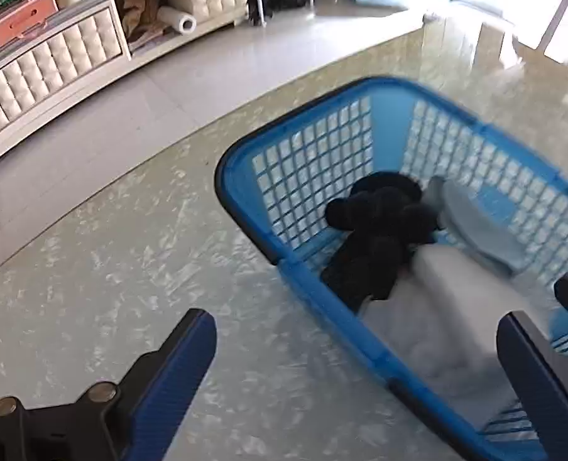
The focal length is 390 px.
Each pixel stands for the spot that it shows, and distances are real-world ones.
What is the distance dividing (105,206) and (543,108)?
591mm

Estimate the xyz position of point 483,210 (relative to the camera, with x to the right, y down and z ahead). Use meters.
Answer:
(0.139, -0.013, 0.243)

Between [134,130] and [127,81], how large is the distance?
1.153ft

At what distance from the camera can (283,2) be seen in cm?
158.7

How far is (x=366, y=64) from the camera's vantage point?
51.9cm

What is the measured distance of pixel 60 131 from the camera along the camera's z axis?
126.9 cm

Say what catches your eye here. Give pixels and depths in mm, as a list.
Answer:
- basket (310,174): 297 mm
- black garment (379,225): 242 mm

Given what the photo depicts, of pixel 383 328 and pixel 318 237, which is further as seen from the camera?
pixel 318 237

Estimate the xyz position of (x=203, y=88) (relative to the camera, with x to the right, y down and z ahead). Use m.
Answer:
(-0.304, -0.500, 1.294)

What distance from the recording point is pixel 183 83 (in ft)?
4.365

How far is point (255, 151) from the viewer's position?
0.250 metres

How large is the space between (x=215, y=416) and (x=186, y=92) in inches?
48.86

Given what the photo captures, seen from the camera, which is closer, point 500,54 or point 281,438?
point 281,438

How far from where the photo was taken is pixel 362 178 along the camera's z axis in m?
0.311

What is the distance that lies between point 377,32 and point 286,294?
1458mm

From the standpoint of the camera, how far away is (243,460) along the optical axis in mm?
252

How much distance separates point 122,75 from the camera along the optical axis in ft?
4.483

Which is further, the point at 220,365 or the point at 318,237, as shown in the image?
the point at 318,237
